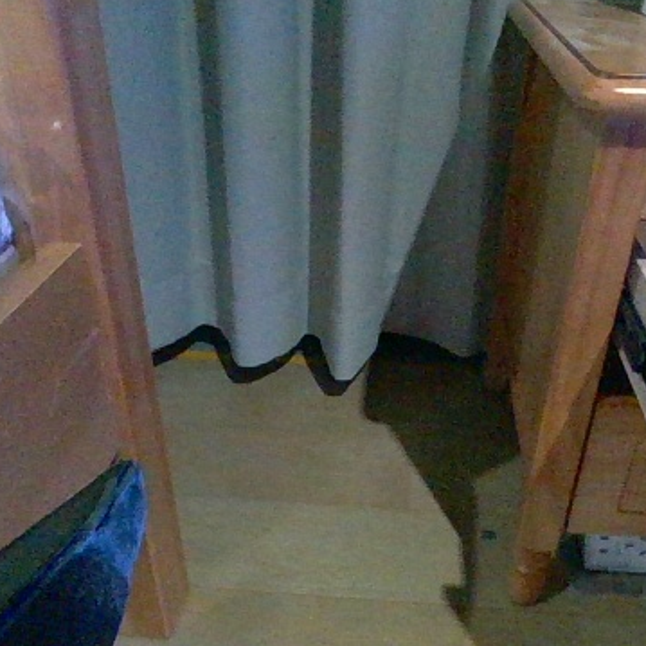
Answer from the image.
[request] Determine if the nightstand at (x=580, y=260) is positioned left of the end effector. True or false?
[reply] false
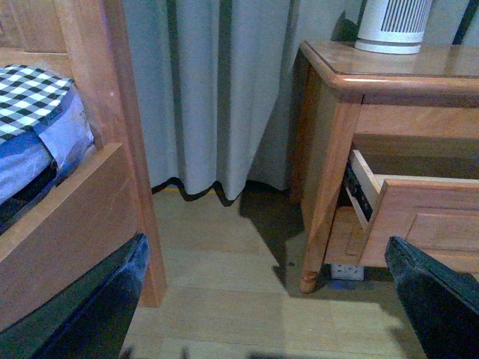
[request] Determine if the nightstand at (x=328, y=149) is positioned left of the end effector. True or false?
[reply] false
